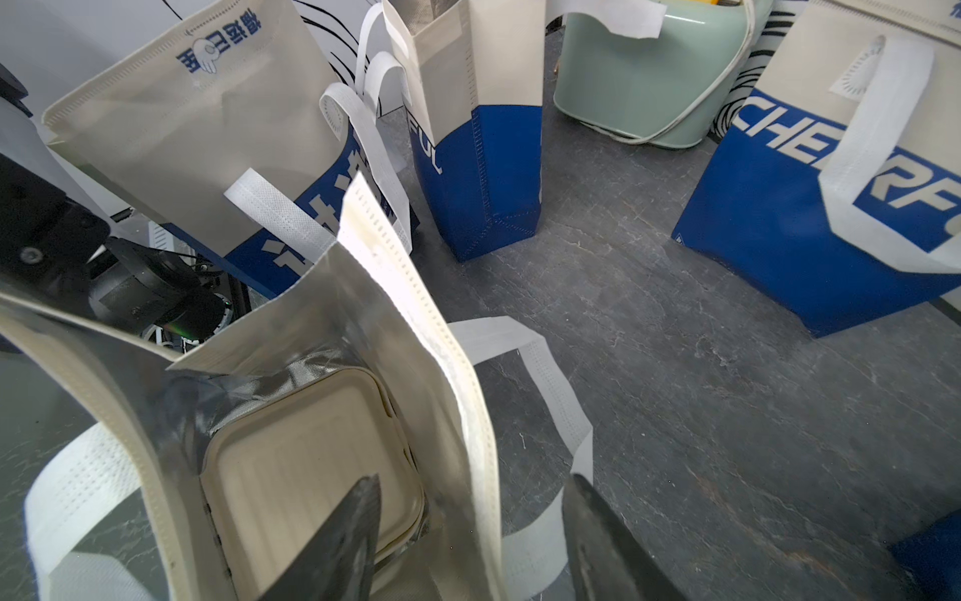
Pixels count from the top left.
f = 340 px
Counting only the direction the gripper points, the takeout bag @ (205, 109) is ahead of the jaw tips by 16.4 centimeters.
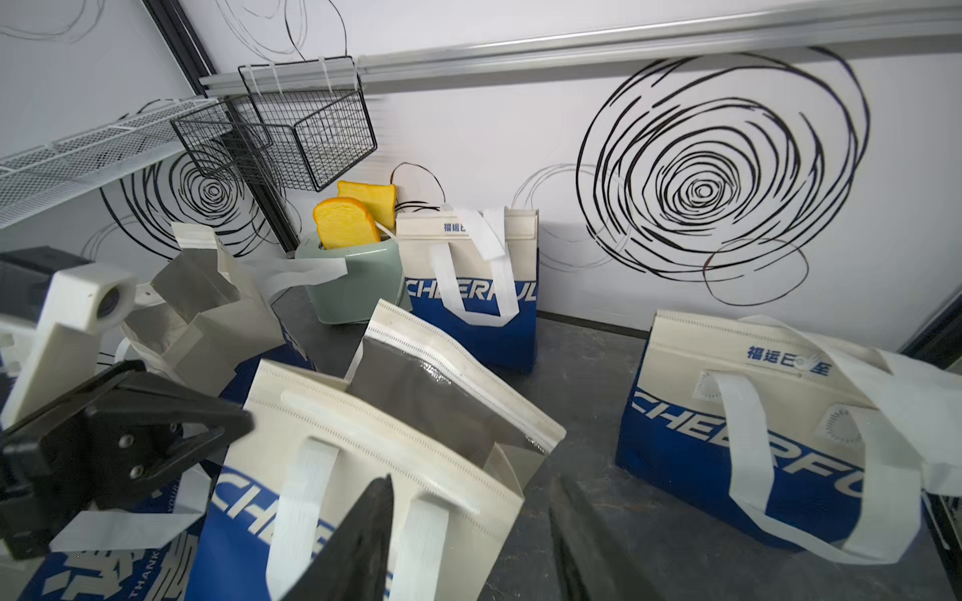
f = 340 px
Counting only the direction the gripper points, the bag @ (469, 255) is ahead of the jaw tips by 36.0 centimeters.
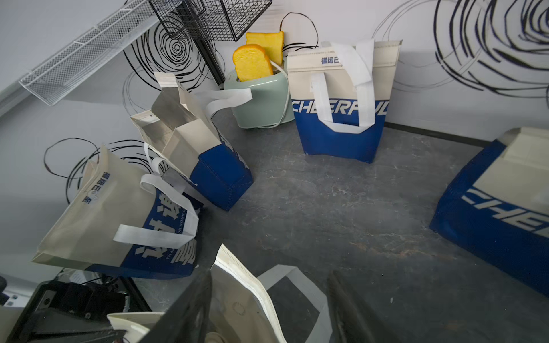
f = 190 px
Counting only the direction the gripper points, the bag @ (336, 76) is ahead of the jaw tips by 32.4 centimeters.
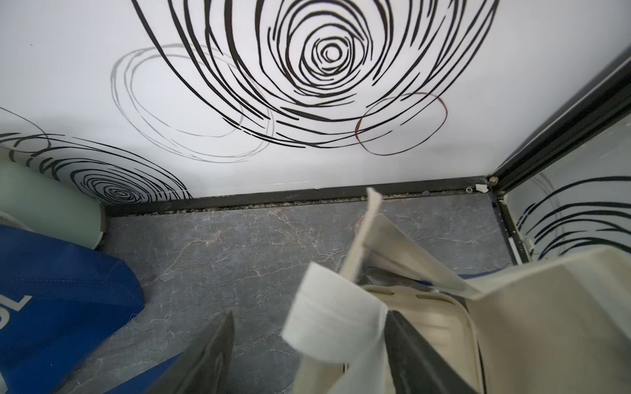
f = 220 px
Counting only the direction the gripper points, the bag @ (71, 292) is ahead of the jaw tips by 14.6 centimeters.
